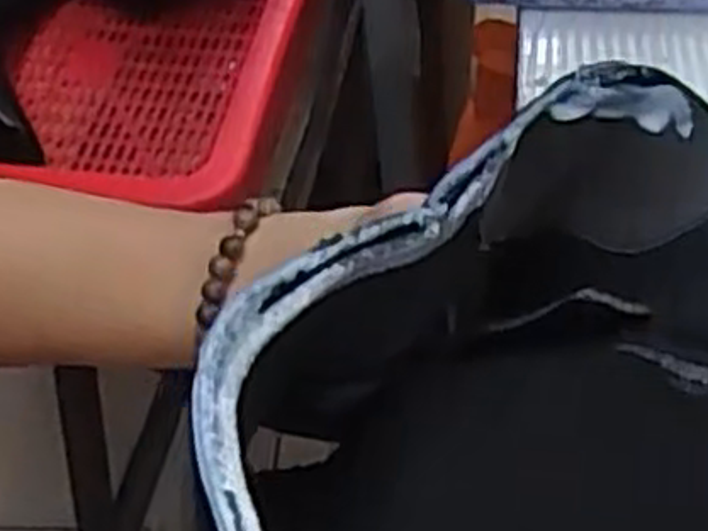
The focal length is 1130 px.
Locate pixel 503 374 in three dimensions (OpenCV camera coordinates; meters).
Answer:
(0.033, 0.023, 0.240)

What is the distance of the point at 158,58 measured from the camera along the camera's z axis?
0.836 meters

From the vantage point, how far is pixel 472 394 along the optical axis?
0.241m

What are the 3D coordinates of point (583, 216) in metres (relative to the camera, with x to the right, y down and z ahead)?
(0.060, -0.013, 0.287)

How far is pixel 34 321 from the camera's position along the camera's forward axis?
0.423 metres

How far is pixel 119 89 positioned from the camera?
829mm

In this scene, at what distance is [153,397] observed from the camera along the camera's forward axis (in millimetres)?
1300

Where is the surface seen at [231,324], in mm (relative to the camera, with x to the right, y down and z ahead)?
(-17, 9, 176)

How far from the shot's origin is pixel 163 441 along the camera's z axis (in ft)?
4.248

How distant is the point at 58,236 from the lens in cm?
41.8

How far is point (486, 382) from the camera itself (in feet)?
0.792

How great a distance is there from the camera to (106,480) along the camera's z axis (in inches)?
51.95
